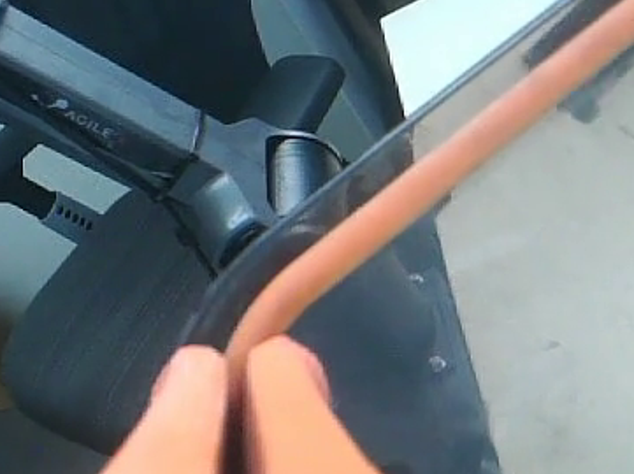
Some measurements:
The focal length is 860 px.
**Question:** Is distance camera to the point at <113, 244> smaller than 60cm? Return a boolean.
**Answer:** false

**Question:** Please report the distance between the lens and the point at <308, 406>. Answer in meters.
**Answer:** approximately 0.099m

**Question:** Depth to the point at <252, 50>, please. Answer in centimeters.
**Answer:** approximately 99.7cm

